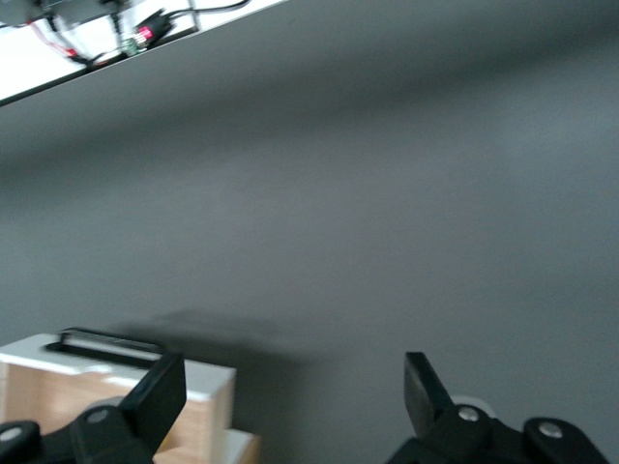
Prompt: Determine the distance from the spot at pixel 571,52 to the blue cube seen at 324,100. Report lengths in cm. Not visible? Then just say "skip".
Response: skip

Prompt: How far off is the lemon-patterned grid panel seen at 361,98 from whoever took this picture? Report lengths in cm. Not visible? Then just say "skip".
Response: skip

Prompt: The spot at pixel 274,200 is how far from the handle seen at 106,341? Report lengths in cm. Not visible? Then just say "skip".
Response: 32cm

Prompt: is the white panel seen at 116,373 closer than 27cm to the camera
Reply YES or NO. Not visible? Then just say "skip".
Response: NO

